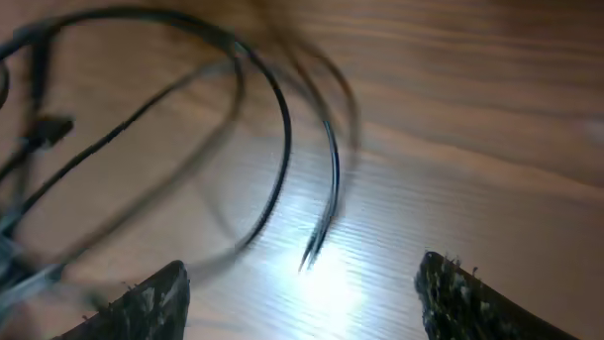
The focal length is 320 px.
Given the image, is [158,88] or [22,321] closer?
[158,88]

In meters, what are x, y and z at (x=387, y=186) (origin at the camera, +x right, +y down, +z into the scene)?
(0.059, 0.012, 0.223)

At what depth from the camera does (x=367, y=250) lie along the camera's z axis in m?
0.237

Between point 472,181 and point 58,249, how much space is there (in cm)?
41.6

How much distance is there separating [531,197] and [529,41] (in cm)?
9.1

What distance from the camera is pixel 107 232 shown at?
1.050ft

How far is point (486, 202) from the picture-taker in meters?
0.205

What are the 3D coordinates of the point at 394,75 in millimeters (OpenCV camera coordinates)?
(59, -60, 206)

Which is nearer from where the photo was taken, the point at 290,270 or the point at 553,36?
the point at 553,36

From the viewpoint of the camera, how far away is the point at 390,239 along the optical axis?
0.230 metres

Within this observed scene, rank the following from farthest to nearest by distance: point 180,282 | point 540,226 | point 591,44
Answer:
1. point 540,226
2. point 591,44
3. point 180,282

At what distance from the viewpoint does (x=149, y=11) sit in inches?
9.87

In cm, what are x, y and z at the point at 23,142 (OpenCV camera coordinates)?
(-29.6, -2.9, 33.1)

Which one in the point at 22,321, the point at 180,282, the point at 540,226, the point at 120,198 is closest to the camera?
the point at 180,282

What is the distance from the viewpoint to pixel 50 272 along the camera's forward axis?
1.196 feet

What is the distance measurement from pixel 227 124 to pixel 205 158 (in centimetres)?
3.6

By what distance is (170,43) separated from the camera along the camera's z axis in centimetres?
25.1

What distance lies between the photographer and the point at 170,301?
91 mm

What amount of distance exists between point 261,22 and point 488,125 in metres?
0.163

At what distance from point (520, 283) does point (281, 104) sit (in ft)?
0.655

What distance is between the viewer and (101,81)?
11.04 inches

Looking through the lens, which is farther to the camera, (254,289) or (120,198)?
(120,198)
